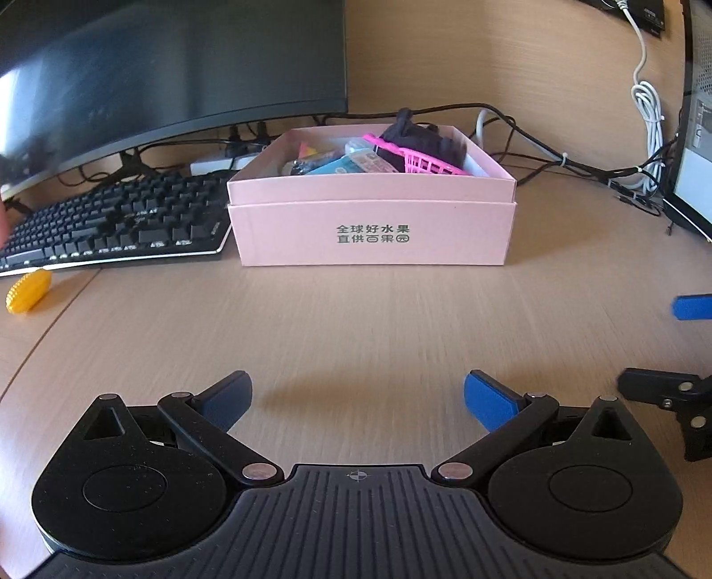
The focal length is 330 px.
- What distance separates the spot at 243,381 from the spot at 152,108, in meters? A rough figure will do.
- 0.39 meters.
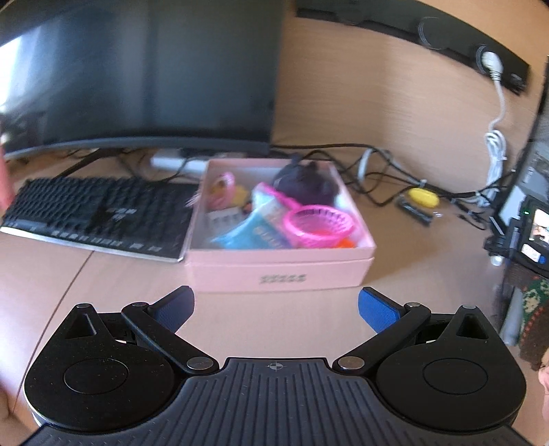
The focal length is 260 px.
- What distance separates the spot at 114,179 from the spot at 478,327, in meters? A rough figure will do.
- 0.46 meters.
